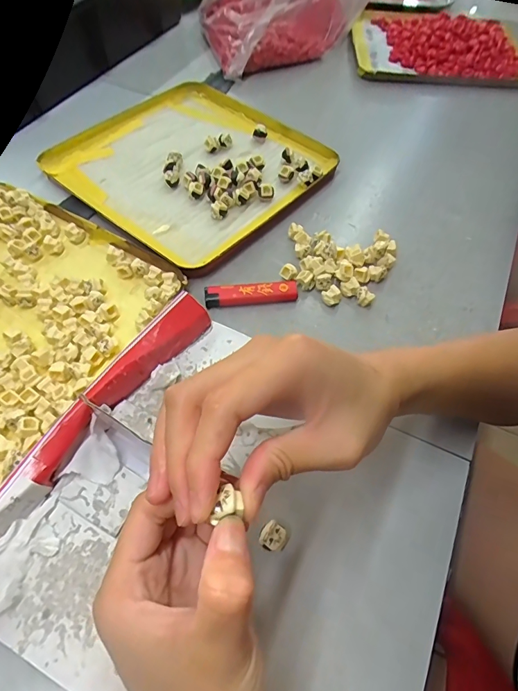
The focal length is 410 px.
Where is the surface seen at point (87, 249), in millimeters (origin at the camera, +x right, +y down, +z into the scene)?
(-158, -88, 381)

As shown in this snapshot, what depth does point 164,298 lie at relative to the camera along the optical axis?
343mm

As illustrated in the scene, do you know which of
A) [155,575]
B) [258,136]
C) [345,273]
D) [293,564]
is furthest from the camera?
[258,136]

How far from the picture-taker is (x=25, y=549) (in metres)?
0.246

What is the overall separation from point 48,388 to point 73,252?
14.3cm

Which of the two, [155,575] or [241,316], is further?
[241,316]

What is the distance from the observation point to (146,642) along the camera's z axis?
160 millimetres

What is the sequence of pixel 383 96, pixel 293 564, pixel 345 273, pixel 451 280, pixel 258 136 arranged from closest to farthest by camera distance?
pixel 293 564, pixel 345 273, pixel 451 280, pixel 258 136, pixel 383 96

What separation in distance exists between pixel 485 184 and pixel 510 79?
177 mm

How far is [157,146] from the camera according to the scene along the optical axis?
1.519 ft

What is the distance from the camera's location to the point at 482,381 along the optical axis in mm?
255

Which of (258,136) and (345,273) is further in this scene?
(258,136)

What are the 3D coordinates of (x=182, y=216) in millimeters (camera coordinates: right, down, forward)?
(-75, -127, 409)

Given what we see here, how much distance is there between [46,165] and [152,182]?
114 millimetres

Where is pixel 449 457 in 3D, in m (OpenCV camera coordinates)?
(0.135, 0.079, 0.293)

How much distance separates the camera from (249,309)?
0.352m

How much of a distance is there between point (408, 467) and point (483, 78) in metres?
0.564

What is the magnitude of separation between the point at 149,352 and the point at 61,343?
2.85 inches

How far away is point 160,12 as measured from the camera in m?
0.585

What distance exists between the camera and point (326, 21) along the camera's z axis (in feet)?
1.903

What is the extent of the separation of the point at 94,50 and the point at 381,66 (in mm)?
387

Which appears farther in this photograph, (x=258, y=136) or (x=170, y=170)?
(x=258, y=136)

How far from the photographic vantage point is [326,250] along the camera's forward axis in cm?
37.1
